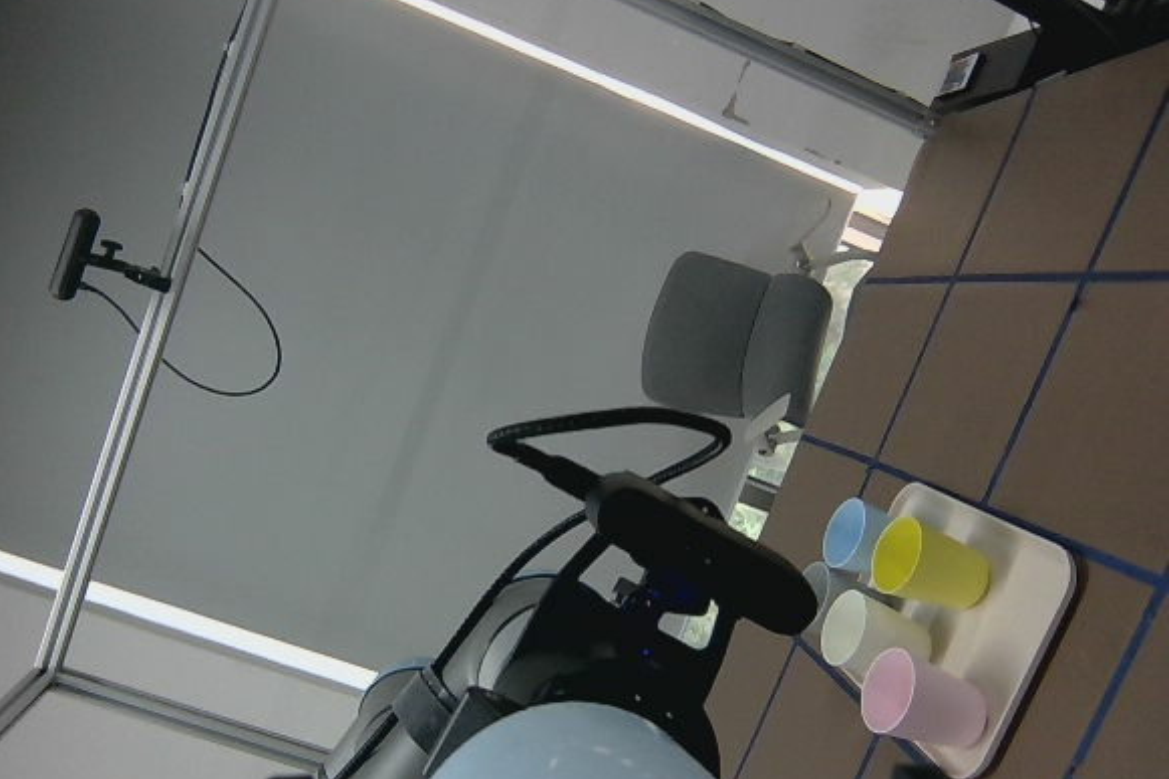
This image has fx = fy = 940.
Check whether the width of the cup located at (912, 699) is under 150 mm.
Yes
